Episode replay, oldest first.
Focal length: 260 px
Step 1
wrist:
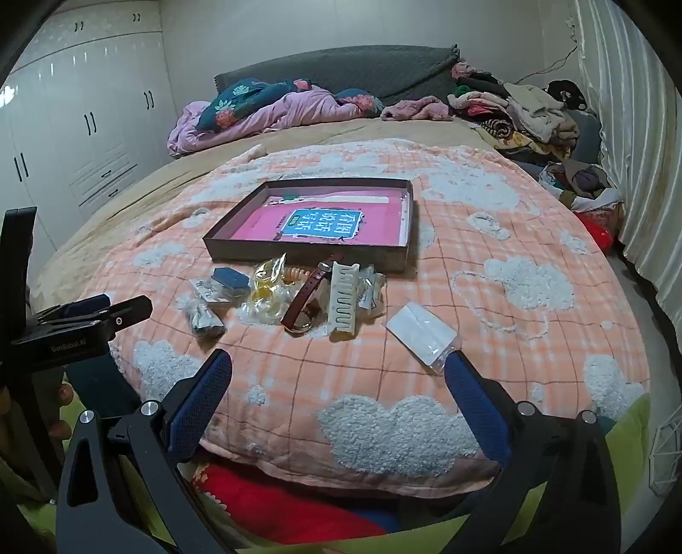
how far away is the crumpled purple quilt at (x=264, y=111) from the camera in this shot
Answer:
137.4cm
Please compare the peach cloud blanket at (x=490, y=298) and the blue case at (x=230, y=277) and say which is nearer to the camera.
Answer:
the peach cloud blanket
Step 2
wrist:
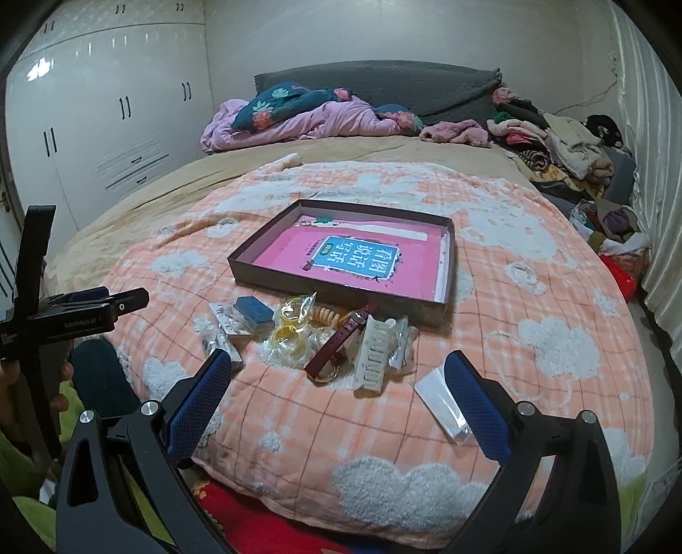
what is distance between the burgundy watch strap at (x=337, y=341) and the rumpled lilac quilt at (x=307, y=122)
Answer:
159.5cm
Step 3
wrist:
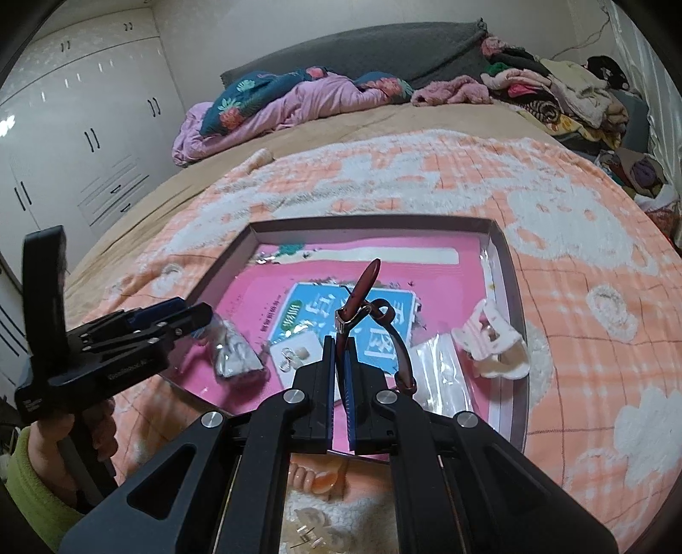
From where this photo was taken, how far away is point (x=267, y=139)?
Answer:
115.1cm
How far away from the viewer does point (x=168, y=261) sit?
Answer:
37.1cm
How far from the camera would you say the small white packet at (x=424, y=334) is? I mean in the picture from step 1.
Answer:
23.6cm
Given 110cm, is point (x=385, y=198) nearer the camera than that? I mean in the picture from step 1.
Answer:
yep
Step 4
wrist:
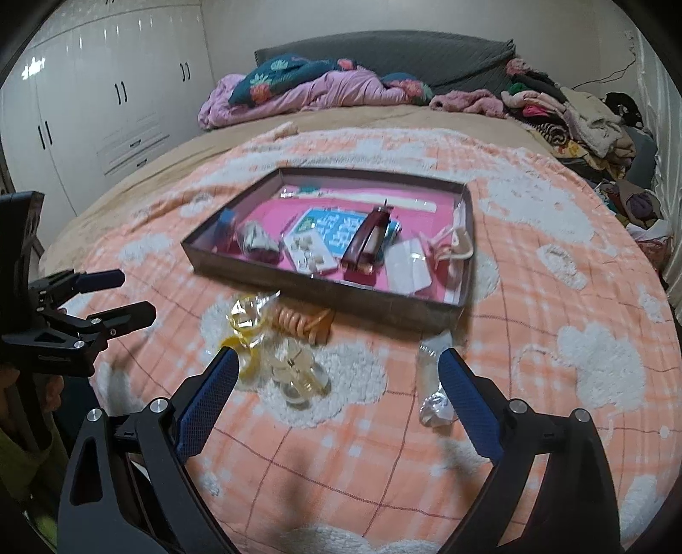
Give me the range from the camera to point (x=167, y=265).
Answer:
30.3cm
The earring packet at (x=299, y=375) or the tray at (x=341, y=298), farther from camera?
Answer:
the tray
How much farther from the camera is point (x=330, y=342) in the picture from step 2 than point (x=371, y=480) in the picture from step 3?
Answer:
12.3cm
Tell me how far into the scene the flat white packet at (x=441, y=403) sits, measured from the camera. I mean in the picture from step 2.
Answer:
21.1cm
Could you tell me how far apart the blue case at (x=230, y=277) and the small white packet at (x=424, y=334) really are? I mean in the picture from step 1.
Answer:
24.1cm
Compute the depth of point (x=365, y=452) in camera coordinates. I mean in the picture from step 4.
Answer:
14.6cm
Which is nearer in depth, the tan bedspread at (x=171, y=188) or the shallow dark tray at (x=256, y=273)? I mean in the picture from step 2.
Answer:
the shallow dark tray
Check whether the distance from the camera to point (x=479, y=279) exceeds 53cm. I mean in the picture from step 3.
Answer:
nope
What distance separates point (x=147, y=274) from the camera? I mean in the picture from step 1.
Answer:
38.9cm
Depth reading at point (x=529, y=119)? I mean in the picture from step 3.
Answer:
89.1cm
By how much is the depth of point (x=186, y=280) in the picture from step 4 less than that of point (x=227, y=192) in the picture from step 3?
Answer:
31.1cm
